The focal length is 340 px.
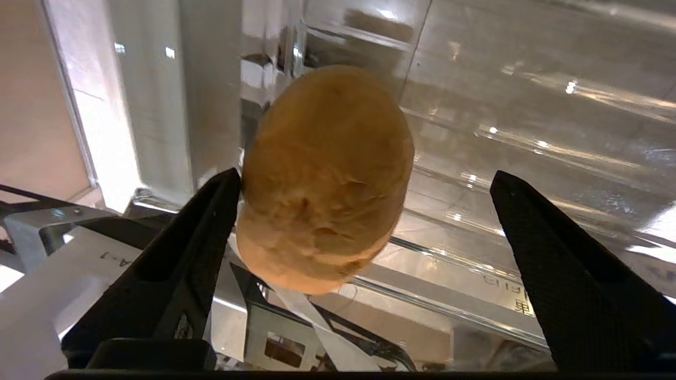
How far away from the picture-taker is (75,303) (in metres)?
0.426

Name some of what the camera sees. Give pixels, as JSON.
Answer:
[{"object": "orange-tan bun", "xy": [325, 179]}]
